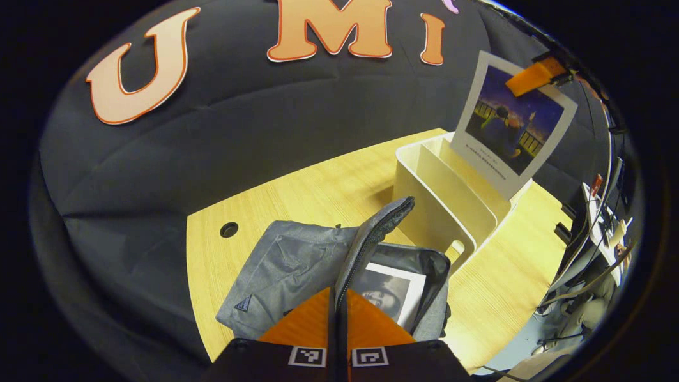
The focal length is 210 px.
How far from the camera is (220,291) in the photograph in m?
0.355

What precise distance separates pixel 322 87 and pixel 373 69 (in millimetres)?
196

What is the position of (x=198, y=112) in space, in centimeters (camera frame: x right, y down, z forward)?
(-33.1, -22.6, 36.8)

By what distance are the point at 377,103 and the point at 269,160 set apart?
42.7 cm

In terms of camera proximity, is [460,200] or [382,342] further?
[460,200]

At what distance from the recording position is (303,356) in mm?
53

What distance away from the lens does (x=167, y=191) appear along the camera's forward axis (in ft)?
1.452

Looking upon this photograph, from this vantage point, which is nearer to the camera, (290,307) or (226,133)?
(290,307)

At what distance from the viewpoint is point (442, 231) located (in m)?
0.345

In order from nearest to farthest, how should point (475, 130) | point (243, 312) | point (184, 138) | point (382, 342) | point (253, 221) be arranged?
point (382, 342)
point (243, 312)
point (475, 130)
point (184, 138)
point (253, 221)

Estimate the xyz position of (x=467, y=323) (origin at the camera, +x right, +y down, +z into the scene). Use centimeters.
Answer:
(26.9, 29.6, 26.9)

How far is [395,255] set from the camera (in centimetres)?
36.9

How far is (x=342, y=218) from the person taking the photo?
1.692ft

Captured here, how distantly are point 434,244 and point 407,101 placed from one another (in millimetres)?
638

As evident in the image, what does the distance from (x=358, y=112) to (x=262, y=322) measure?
0.694 meters

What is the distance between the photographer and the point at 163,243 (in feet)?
1.684

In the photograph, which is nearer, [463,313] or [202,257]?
[463,313]

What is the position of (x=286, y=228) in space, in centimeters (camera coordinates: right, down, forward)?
(-12.3, 9.7, 45.2)

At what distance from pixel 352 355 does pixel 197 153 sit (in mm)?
575

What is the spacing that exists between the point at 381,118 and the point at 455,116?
0.601 metres

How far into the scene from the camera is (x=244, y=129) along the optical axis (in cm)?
47.8

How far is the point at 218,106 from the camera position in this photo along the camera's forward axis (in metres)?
0.390

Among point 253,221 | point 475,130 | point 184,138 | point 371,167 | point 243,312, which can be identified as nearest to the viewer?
point 243,312
